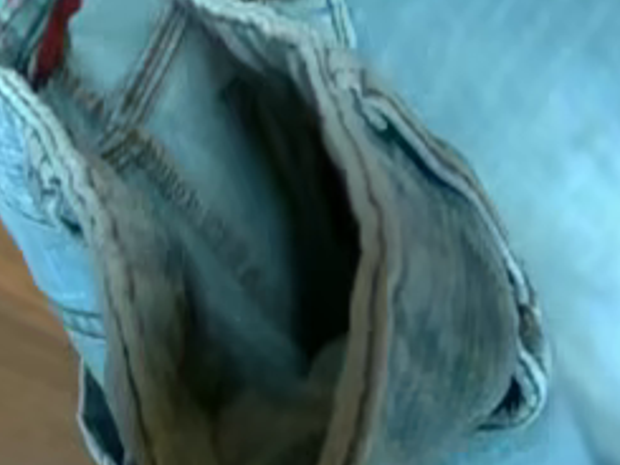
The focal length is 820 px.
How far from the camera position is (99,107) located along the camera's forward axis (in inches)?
9.69

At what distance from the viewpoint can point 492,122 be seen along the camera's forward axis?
0.326 meters

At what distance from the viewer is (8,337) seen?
277 mm

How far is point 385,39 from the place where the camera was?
29.9 centimetres

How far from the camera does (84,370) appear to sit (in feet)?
0.947

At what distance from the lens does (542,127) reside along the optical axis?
33.5 cm

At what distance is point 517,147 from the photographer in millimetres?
334

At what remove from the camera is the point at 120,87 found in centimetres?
24.6

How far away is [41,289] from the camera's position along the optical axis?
0.901 feet
